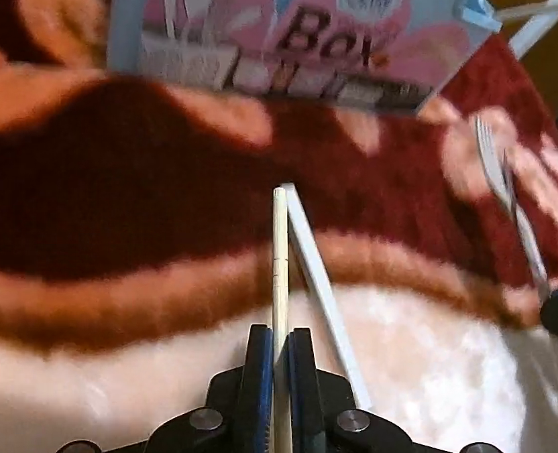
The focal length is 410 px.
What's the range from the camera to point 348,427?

Estimated at 75 millimetres.

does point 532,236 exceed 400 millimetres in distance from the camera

no

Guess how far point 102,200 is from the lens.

Roughly 135 millimetres.

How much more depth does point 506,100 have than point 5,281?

203 millimetres farther.

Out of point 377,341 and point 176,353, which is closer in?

point 176,353

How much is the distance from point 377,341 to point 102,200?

Just about 113 millimetres.

